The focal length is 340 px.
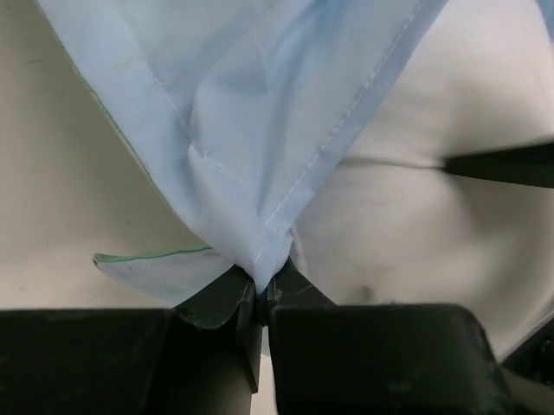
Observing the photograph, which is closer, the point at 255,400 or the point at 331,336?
the point at 331,336

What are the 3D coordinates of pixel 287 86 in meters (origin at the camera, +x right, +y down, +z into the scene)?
(0.003, -0.050, 0.134)

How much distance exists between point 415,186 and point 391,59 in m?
0.059

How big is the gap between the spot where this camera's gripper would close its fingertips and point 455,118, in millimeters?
107

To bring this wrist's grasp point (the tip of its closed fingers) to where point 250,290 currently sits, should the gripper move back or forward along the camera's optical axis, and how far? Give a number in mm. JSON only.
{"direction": "back", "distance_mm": 53}

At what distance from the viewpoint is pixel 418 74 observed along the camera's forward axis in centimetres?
14.8

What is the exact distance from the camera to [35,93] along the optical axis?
264mm

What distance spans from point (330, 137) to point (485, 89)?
3.12 inches

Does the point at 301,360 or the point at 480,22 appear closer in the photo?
the point at 301,360

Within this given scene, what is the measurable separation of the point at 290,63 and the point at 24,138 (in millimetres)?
239

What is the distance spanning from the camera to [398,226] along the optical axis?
0.162m

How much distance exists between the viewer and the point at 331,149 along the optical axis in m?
0.140

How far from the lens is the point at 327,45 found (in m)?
0.134

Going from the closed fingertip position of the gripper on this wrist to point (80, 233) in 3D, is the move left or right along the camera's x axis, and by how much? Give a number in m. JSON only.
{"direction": "left", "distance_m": 0.154}

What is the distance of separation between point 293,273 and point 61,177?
0.805 feet

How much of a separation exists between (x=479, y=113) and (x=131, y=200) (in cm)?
25.6

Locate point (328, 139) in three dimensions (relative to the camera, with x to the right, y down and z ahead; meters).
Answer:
(0.020, -0.030, 0.139)

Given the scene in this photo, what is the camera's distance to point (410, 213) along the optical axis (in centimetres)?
16.3

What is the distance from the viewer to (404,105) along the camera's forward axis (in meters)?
0.151

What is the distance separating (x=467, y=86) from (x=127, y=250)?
26.4cm

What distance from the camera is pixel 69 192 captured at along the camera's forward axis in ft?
0.881

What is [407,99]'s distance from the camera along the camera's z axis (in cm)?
15.1

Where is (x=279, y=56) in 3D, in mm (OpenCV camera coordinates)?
(0, -61, 131)

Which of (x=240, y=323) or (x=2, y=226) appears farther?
(x=2, y=226)

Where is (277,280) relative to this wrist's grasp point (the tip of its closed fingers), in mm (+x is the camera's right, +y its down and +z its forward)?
(5, 4, -51)

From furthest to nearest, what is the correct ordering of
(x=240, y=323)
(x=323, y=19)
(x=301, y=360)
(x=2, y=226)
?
1. (x=2, y=226)
2. (x=323, y=19)
3. (x=240, y=323)
4. (x=301, y=360)

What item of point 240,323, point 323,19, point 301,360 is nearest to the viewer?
point 301,360
